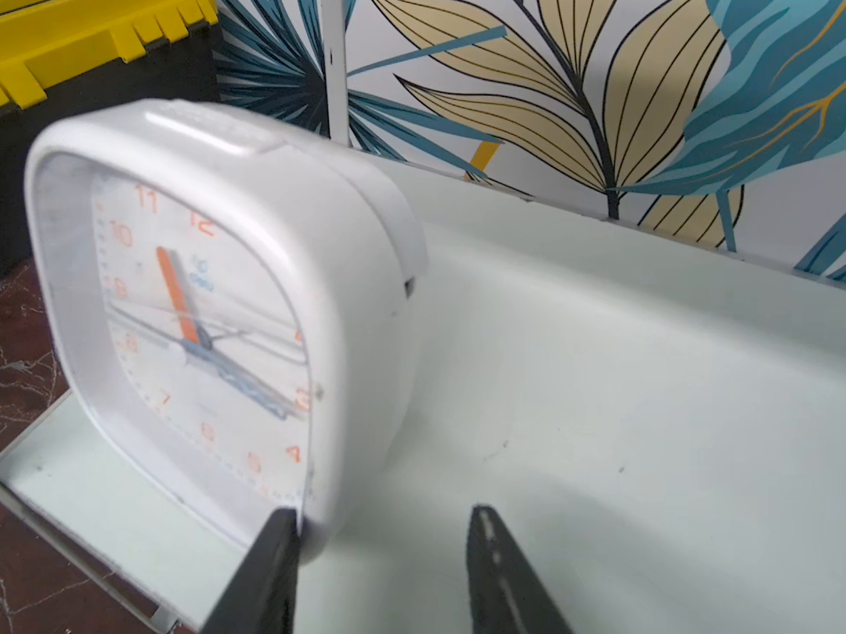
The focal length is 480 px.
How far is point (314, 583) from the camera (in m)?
0.120
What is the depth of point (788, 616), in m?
0.114
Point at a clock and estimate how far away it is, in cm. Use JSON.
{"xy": [284, 213], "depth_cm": 7.8}
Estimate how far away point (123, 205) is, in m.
0.109
